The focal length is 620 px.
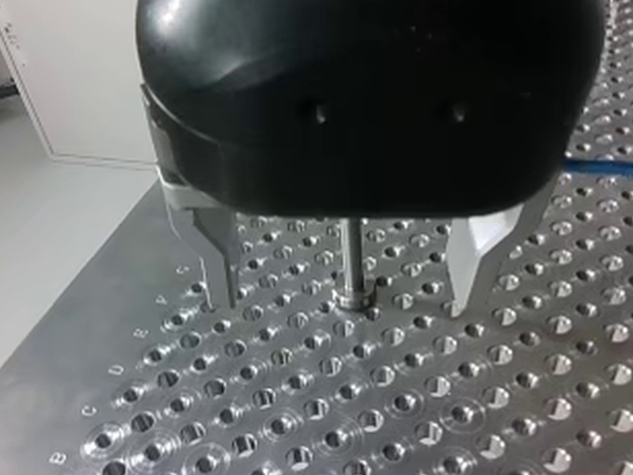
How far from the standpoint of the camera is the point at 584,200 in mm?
302

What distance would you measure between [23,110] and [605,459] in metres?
2.123

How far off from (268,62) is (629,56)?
1.332ft

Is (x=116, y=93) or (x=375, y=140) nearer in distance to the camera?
(x=375, y=140)

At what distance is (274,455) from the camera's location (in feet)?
0.692

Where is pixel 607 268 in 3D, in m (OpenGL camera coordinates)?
(0.122, -0.013, -0.267)

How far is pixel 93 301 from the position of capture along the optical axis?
278 mm

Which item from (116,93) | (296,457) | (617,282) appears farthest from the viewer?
(116,93)

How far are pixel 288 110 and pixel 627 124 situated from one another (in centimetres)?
32.6

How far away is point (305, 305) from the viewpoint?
26.5cm

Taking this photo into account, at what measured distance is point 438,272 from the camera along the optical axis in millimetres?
273

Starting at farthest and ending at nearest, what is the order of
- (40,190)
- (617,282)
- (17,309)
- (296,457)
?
1. (40,190)
2. (17,309)
3. (617,282)
4. (296,457)

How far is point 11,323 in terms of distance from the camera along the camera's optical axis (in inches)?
50.03

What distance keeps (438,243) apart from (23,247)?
1385 mm

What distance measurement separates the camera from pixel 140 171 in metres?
1.660

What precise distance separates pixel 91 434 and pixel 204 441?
0.043m

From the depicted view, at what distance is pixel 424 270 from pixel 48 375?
0.534 feet

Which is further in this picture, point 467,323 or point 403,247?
point 403,247

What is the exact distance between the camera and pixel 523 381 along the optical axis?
227mm

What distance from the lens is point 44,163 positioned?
174.0cm

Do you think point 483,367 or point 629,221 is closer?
point 483,367

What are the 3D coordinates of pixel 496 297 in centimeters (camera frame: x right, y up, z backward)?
(7.4, -2.5, -25.9)

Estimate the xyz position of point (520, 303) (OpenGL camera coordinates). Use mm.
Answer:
(83, -27, -256)
